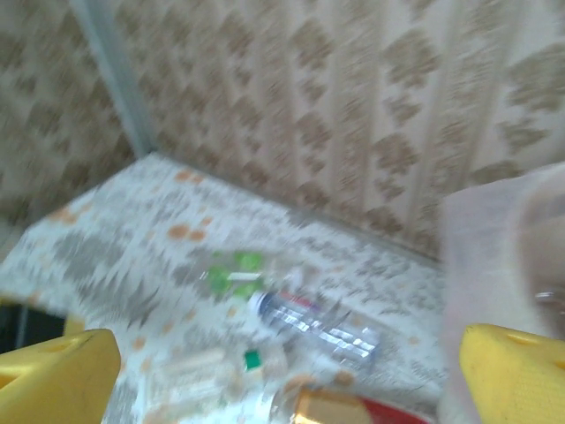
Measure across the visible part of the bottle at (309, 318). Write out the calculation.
True size ~ 17.8 cm
Edges: (253, 293), (377, 350)
Size in pixels = sqrt((377 - 253)**2 + (350 - 293)**2) = 136 px
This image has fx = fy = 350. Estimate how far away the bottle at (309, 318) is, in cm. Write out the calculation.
Depth = focal length * true size / size in pixels = 350 * 17.8 / 136 = 45.8 cm
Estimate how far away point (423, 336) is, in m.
0.463
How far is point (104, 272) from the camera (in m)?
0.586
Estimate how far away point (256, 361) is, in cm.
40.5
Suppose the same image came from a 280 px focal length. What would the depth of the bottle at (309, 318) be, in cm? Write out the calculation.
Depth = focal length * true size / size in pixels = 280 * 17.8 / 136 = 36.6 cm
